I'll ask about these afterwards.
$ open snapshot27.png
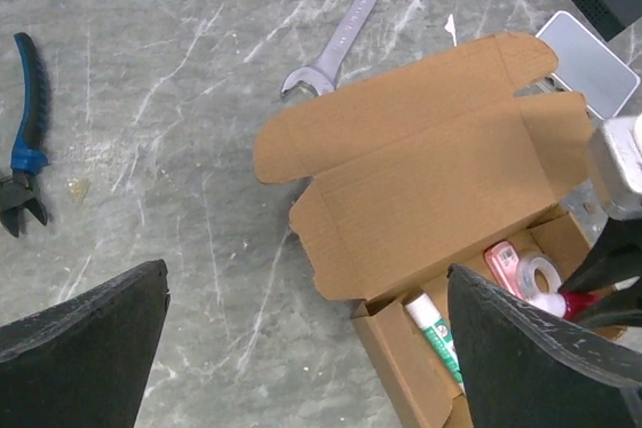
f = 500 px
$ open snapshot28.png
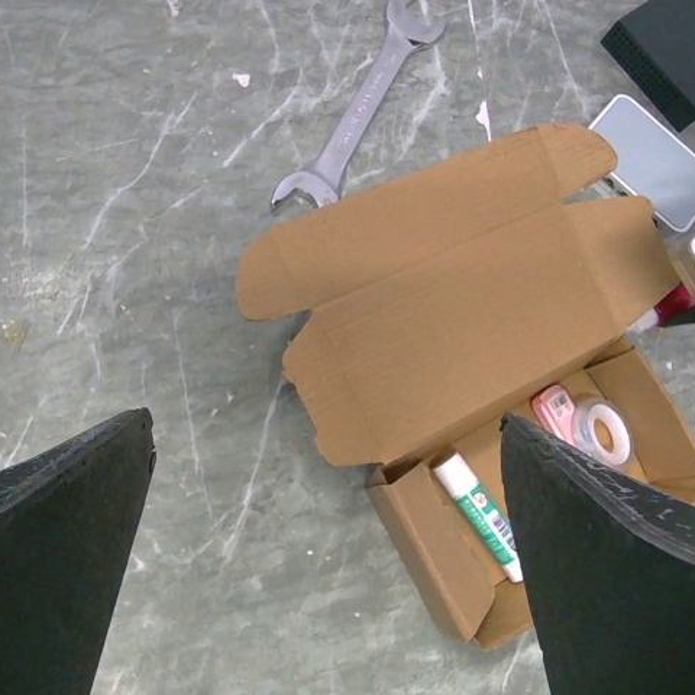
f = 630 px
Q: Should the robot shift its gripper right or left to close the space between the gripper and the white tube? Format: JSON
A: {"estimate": "right"}
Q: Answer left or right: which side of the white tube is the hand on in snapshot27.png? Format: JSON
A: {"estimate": "left"}
